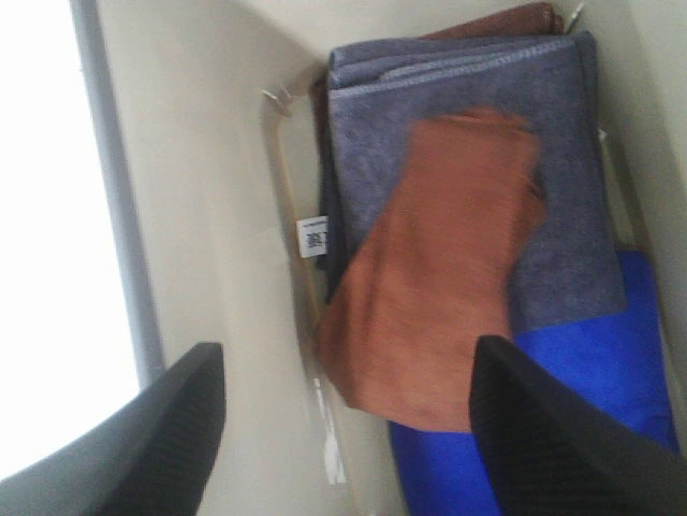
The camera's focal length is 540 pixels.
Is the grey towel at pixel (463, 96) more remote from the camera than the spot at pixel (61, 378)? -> no
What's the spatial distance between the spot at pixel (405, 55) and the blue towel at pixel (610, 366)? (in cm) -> about 21.7 centimetres
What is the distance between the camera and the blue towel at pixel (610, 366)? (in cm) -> about 29.3 centimetres
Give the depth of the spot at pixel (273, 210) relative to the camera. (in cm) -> about 37.6 centimetres
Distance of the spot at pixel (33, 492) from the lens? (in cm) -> about 6.4 centimetres
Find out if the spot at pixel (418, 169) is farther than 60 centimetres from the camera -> no
